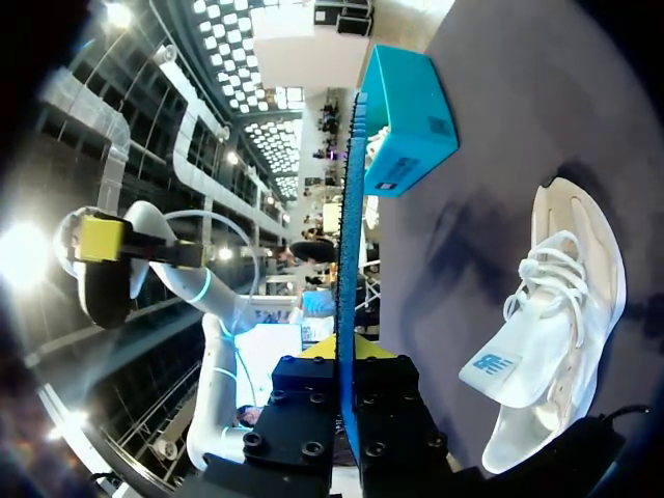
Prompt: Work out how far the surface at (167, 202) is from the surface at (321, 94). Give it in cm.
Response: Around 598.7 centimeters, point to point.

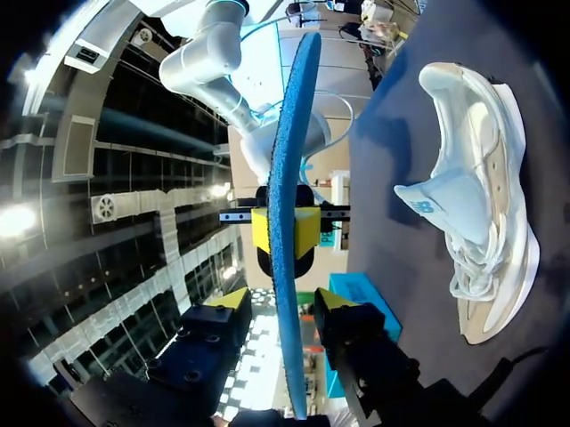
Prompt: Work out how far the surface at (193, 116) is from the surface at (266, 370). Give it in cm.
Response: Around 843.2 centimeters, point to point.

